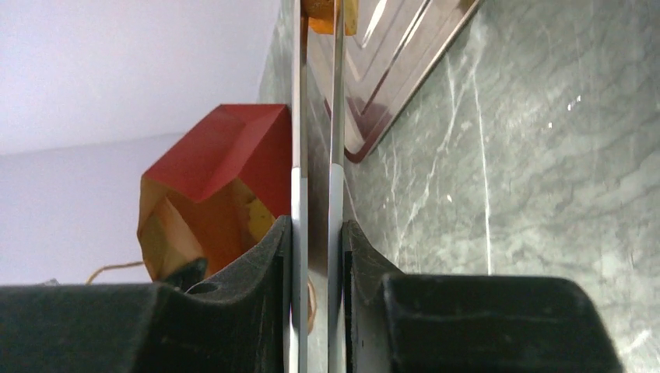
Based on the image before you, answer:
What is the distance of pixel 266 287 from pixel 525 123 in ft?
0.529

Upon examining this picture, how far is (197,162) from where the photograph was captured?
1.346 ft

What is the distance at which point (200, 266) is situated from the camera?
1.412 feet

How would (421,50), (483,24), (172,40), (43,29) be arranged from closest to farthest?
(483,24) → (421,50) → (43,29) → (172,40)

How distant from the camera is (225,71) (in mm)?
641

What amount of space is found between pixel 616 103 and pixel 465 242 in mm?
123

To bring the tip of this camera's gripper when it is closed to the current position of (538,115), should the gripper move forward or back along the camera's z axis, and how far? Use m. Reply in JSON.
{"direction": "forward", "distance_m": 0.021}

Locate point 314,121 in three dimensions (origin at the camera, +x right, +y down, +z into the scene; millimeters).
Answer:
(-30, -86, 457)

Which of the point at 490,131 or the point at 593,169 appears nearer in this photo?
the point at 593,169

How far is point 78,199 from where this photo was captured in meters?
0.749

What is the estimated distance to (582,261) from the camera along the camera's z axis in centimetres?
16.3

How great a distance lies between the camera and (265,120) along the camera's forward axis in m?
0.491

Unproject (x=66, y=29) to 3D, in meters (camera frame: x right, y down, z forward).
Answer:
(-0.361, -0.208, 0.447)

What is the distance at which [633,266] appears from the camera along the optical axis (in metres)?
0.143

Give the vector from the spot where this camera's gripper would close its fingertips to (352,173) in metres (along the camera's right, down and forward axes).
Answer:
(0.024, -0.031, 0.229)

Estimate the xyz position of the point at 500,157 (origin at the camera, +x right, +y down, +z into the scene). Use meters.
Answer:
(0.096, -0.016, 0.196)

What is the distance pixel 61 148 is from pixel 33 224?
17.7 centimetres

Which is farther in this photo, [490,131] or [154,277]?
[154,277]

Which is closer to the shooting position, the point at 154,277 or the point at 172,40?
the point at 154,277

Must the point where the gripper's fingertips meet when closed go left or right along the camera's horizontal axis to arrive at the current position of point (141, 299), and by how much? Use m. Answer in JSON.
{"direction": "left", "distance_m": 0.016}

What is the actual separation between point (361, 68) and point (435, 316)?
31.3cm

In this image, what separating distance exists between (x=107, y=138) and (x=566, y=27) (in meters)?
0.886

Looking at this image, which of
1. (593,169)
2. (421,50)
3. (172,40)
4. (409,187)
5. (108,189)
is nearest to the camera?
(593,169)

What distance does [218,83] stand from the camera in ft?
2.197

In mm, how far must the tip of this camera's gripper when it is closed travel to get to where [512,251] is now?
123

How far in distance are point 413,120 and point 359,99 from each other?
3.39 inches

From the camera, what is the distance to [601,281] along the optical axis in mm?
156
